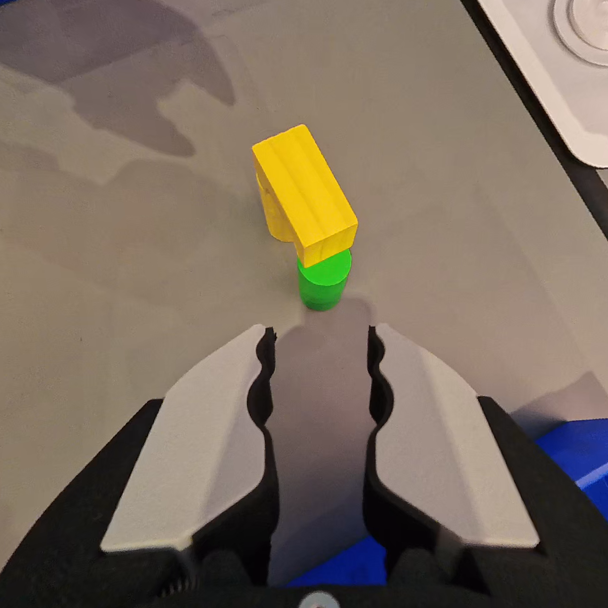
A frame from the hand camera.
Q: What's the range from the camera to the arch near column 306, row 192?
A: 7.8 inches
Q: quick q: the green pillar near column 323, row 283 under 10 inches from the cam? Reply YES or NO.
A: YES
Q: What depth does the camera see pixel column 59, row 163 at?
A: 12.0 inches
Q: Which would the camera see as farther away: pixel column 569, row 437 or pixel column 230, row 544?
A: Pixel column 569, row 437
Q: Tell me how far into the scene pixel column 582, row 73 sits, measured from the camera.
A: 12.7 inches
Q: Estimate the camera's range to pixel column 567, row 445.
A: 8.0 inches
Q: Estimate the distance between the camera and pixel column 257, row 229.
A: 11.5 inches
Q: what depth is pixel column 390, row 177 at
A: 11.9 inches
